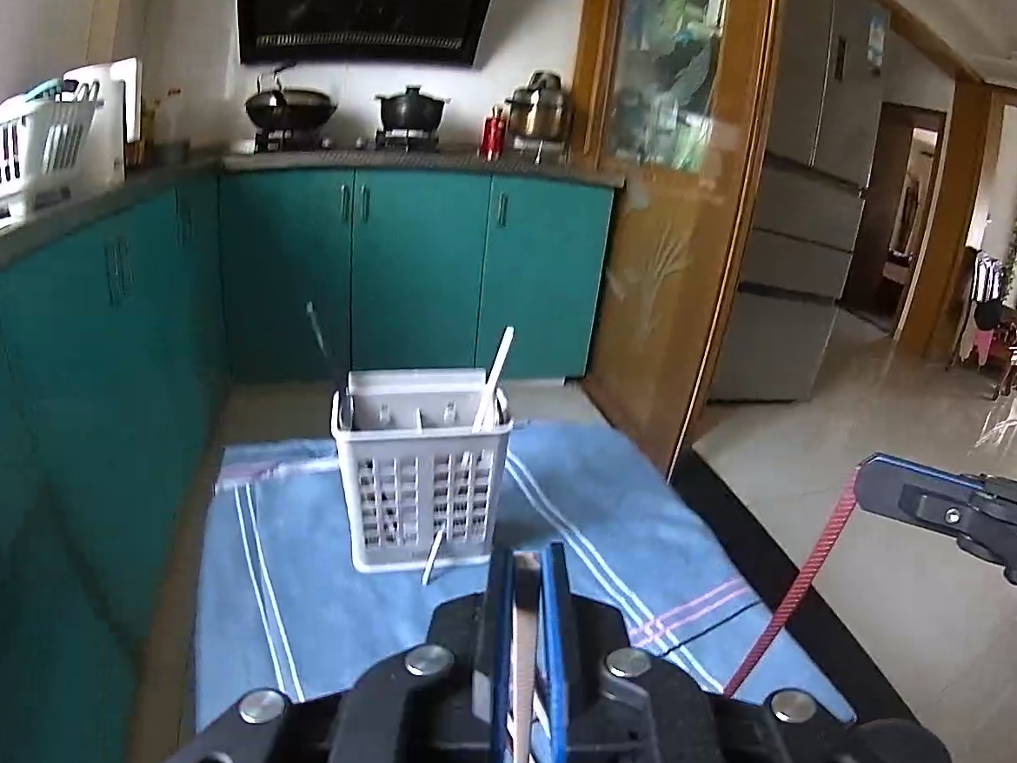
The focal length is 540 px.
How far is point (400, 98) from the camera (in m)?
1.505
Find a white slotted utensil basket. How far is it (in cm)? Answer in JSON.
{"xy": [422, 471], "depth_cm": 42.6}
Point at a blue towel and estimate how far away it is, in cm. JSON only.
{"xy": [315, 610], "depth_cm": 42.5}
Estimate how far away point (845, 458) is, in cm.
181.8
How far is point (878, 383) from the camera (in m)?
2.664
